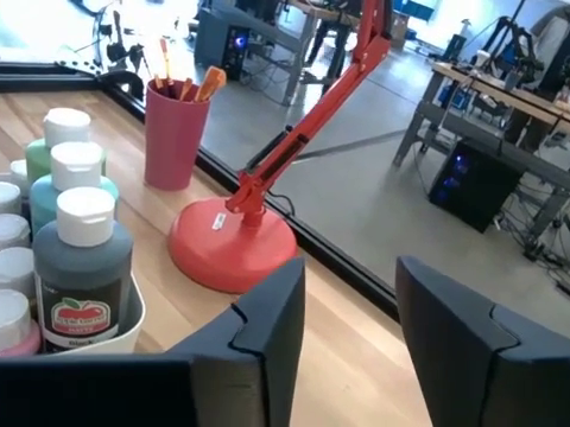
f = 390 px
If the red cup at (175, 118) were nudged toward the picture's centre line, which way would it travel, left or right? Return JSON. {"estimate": "right"}
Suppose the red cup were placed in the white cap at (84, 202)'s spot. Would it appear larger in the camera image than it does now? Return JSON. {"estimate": "yes"}
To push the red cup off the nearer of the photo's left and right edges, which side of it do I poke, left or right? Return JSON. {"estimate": "right"}
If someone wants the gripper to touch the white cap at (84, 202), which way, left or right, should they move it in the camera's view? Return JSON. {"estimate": "left"}
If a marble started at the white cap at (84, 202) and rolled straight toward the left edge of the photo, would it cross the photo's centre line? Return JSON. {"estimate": "no"}
